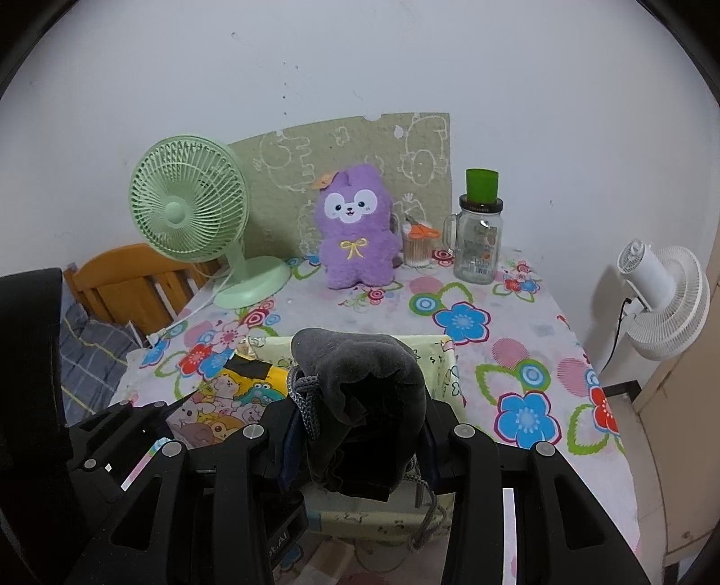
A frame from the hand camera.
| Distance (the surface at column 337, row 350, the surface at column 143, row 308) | 0.993 m |
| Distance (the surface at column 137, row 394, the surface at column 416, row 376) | 0.455 m |
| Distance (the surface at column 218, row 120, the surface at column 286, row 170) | 0.203 m |
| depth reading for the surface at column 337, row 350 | 0.087 m |
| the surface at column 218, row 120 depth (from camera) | 0.427 m |
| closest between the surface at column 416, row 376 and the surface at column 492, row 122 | The surface at column 416, row 376 |
